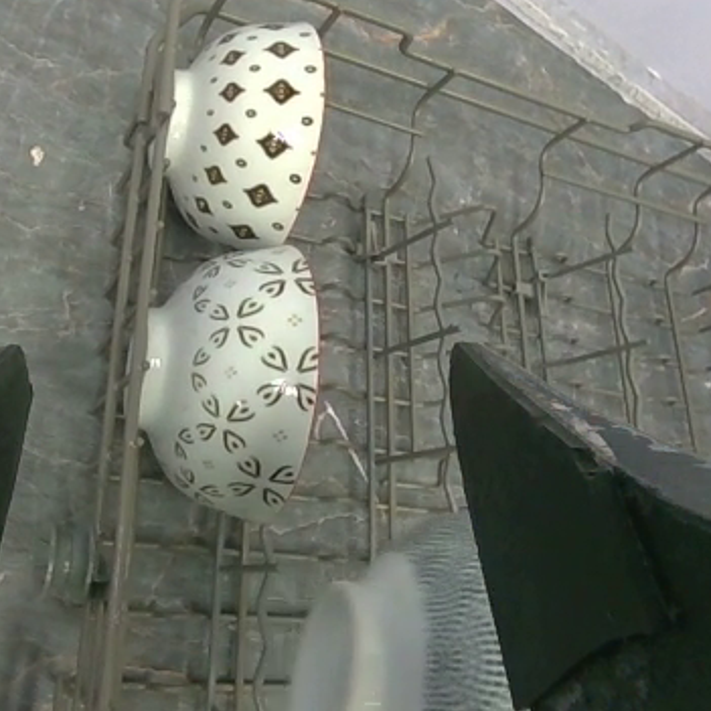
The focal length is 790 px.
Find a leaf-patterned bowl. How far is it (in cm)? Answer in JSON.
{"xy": [227, 398], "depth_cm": 28.7}
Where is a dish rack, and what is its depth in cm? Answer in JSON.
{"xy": [687, 276], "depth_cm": 59.9}
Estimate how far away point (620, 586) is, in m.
0.080
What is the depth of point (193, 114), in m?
0.346
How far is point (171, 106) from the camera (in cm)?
34.2
